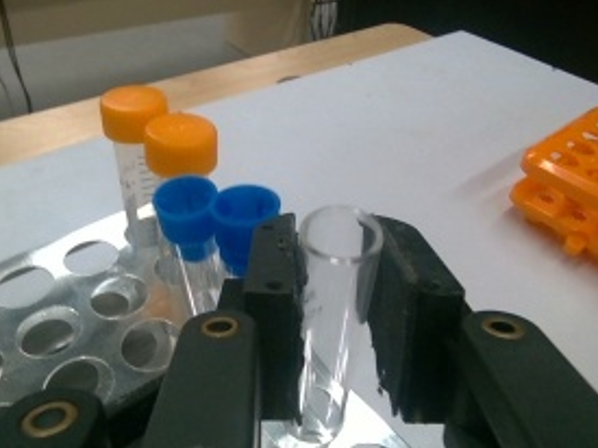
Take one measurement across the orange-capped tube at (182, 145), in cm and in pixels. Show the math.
Actual size ~ 2.0 cm
Edge pixels: (144, 145), (216, 145)
Size in the image = 216 - 144 = 72 px
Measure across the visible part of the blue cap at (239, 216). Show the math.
Actual size ~ 1.6 cm
Edge pixels: (219, 253), (258, 185)
Size in the image = sqrt((258 - 219)**2 + (253 - 185)**2) = 78 px
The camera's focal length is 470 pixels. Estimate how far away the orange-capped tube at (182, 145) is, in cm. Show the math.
Distance = focal length * actual size / size in the image = 470 * 2.0 / 72 = 13.1 cm
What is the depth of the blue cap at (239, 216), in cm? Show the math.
Distance = focal length * actual size / size in the image = 470 * 1.6 / 78 = 9.6 cm
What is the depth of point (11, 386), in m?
0.131
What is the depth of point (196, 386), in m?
0.061
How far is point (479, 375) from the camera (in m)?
0.066
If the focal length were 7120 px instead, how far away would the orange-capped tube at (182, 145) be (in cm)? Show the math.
Distance = focal length * actual size / size in the image = 7120 * 2.0 / 72 = 197.8 cm
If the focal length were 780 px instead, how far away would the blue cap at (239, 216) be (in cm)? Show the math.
Distance = focal length * actual size / size in the image = 780 * 1.6 / 78 = 16.0 cm
